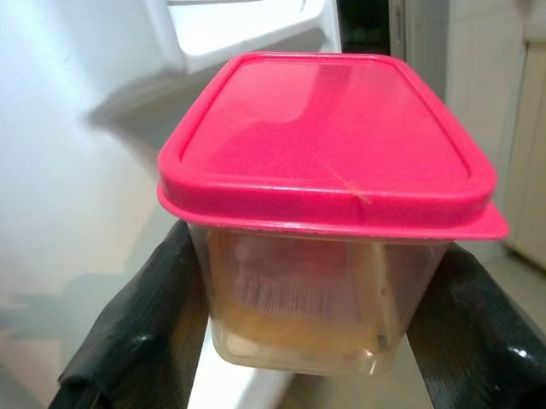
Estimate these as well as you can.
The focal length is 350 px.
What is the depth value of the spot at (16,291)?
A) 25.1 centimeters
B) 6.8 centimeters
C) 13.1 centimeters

C

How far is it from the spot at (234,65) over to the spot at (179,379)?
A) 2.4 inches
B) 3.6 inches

B

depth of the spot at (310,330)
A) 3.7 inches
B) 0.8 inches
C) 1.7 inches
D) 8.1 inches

A

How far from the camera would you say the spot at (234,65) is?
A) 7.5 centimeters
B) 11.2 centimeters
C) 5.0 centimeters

B

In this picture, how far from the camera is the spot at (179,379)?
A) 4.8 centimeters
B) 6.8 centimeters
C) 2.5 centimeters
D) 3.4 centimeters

B

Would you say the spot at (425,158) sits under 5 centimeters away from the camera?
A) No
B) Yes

A

